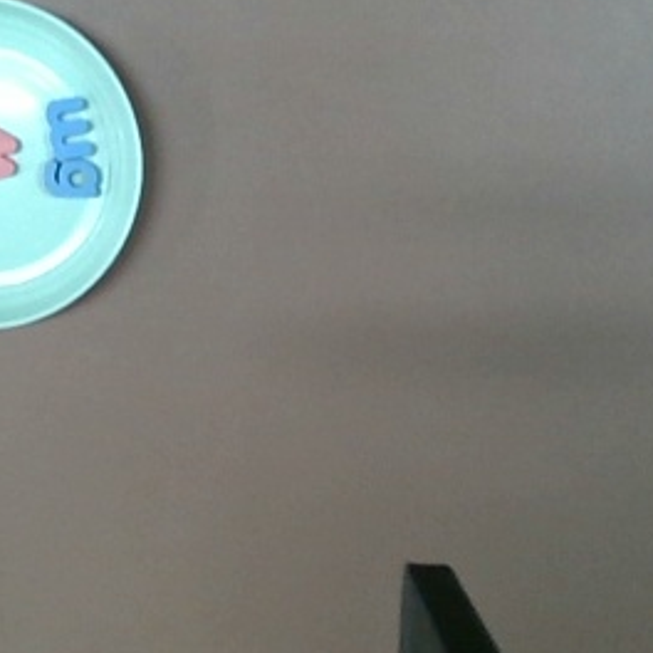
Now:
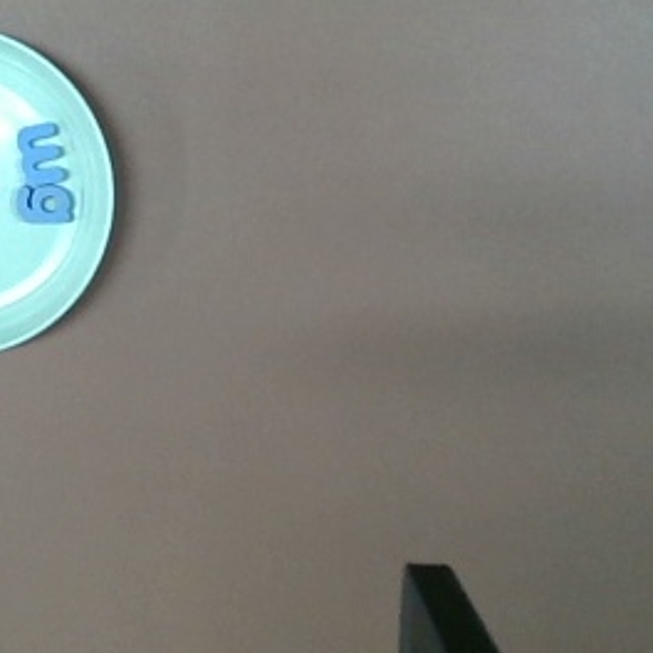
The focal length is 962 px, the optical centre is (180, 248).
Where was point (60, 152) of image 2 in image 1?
[89, 126]
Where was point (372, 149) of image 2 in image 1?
[402, 131]
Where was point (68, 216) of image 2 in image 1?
[94, 191]
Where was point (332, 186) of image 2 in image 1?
[361, 168]
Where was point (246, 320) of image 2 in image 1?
[270, 300]
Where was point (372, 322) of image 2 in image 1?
[396, 305]
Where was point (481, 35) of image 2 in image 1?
[514, 19]
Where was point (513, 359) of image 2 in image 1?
[537, 346]
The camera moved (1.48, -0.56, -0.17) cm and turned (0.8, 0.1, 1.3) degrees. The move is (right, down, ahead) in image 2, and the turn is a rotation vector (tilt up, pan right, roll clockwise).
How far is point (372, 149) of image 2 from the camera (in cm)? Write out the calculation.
In image 1: (402, 131)
Lens distortion: small
Corrected for the turn = (402, 131) rotated by (-0.8, -0.1, -1.3) degrees = (397, 140)
Disparity in x = 397 - 372 = 25 px
Pixels from centre = 397 - 180 = 217 px
Depth = (focal length × move right - pixels from centre × move ahead) / disparity = (962 × 1.48 - 217 × (-0.17)) / 25 = (1423.76 - (-36.89)) / 25 = 1460.65 / 25 = 58.4 cm
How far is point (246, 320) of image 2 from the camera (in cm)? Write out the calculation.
In image 1: (270, 300)
Lens distortion: small
Corrected for the turn = (270, 300) rotated by (-0.8, -0.1, -1.3) degrees = (270, 311)
Disparity in x = 270 - 246 = 24 px
Pixels from centre = 270 - 180 = 90 px
Depth = (focal length × move right - pixels from centre × move ahead) / disparity = (962 × 1.48 - 90 × (-0.17)) / 24 = (1423.76 - (-15.3)) / 24 = 1439.06 / 24 = 60.0 cm
